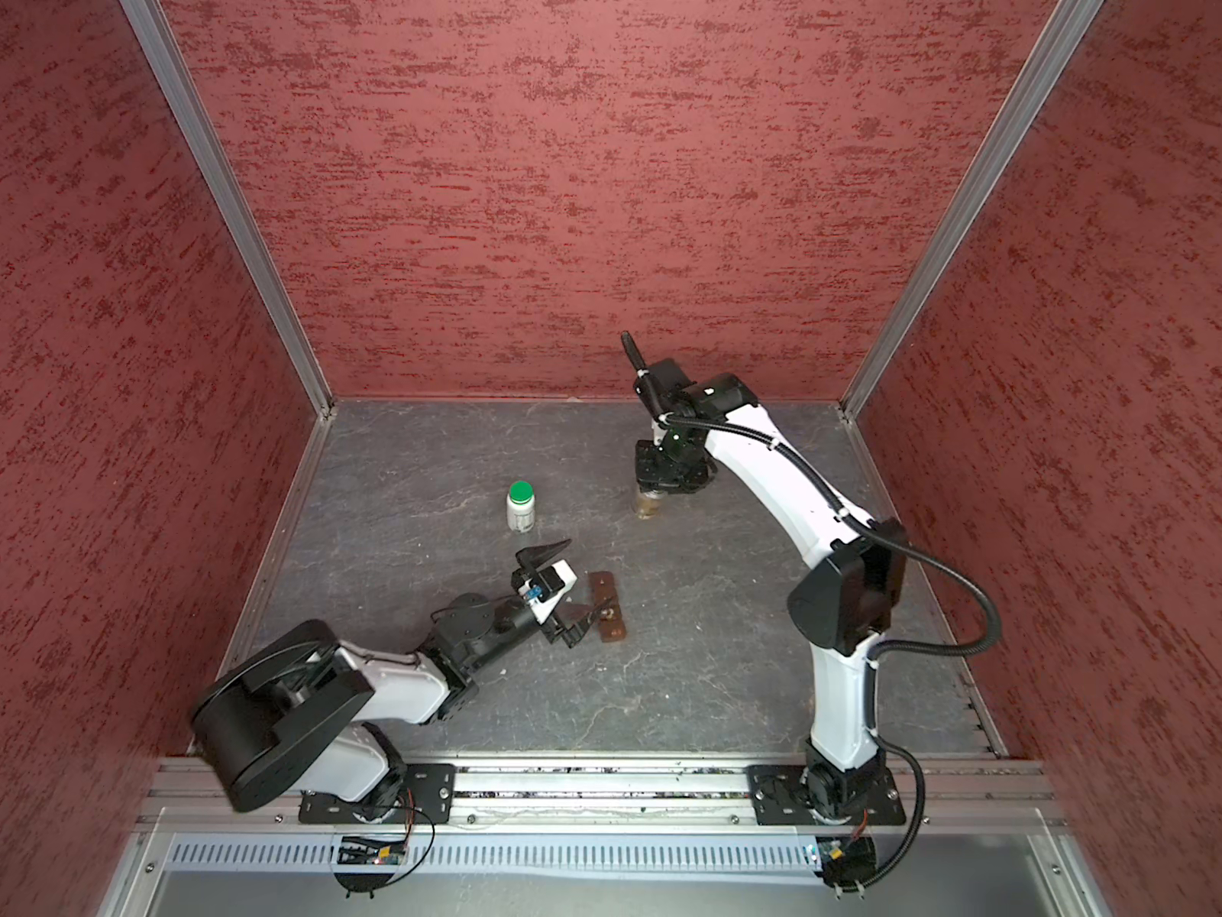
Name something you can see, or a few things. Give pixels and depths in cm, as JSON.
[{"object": "white pill bottle green cap", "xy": [521, 498], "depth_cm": 95.7}, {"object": "white slotted cable duct", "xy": [263, 854], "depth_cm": 72.3}]
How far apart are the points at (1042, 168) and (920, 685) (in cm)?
77.3
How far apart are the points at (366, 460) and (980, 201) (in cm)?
118.0
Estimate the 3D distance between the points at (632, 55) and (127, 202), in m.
0.691
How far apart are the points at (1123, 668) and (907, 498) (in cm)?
45.5
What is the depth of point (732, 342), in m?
1.140
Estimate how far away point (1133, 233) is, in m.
0.655
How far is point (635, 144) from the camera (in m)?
0.838
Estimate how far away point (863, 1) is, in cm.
70.5
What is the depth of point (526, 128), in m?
0.824
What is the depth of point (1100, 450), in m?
0.692
